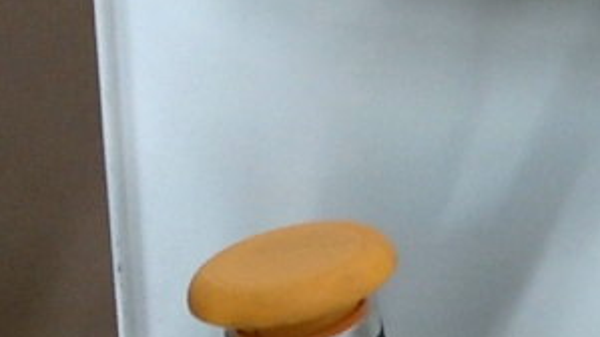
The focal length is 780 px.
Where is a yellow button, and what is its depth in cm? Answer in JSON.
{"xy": [283, 285], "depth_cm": 14.1}
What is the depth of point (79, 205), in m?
0.402
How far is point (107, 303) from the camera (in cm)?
41.7
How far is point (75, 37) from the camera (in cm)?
38.1
